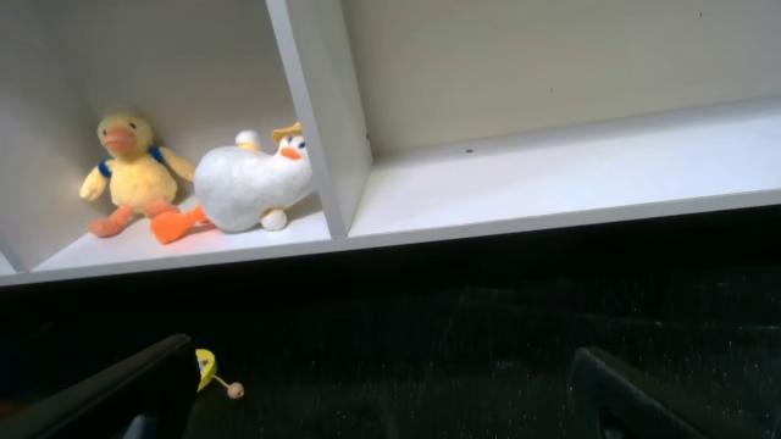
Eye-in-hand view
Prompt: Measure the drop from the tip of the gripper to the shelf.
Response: The drop is 7.9 cm.

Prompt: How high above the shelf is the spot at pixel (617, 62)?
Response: Its height is 6.1 cm.

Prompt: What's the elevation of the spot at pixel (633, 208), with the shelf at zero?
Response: Its height is 0.0 cm.

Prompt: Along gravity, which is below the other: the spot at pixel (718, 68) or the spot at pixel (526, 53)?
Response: It's the spot at pixel (718, 68).

